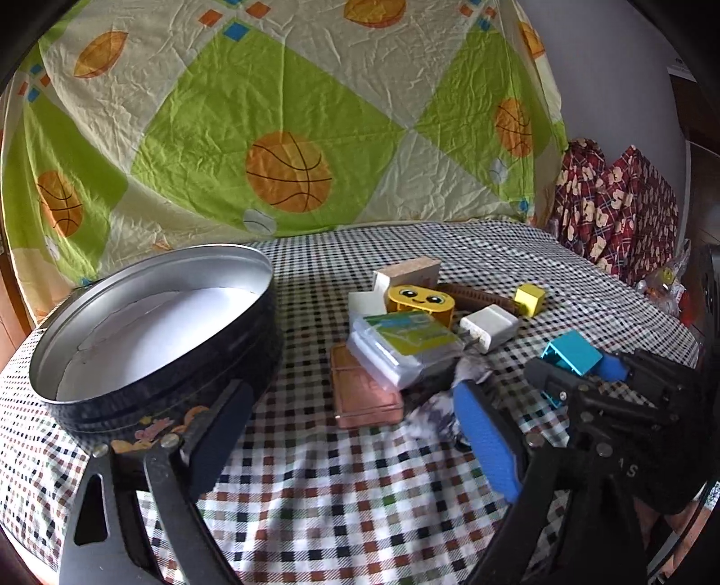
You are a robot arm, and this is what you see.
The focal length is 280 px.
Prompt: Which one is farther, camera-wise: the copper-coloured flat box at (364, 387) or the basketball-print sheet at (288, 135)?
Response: Depth comparison of the copper-coloured flat box at (364, 387) and the basketball-print sheet at (288, 135): the farther is the basketball-print sheet.

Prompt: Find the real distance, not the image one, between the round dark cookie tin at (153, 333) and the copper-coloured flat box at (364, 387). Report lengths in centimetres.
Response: A straight line from the round dark cookie tin at (153, 333) to the copper-coloured flat box at (364, 387) would be 24.1 centimetres long.

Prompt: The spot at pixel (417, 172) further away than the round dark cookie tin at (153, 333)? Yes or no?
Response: Yes.

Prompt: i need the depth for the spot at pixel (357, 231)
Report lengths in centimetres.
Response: The spot at pixel (357, 231) lies at roughly 53.7 centimetres from the camera.

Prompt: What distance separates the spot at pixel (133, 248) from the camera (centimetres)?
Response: Along the camera's viewing axis, the spot at pixel (133, 248) is 41.8 centimetres out.

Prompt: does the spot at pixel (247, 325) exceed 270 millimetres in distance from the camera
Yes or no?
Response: No.

